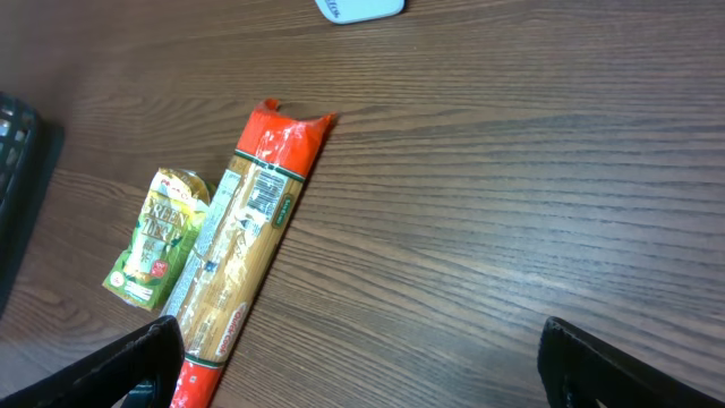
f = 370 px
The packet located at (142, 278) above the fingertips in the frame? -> yes
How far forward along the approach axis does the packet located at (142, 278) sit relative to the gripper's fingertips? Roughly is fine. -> 21 cm
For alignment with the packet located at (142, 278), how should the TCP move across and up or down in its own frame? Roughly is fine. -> 21 cm to the left, 14 cm down
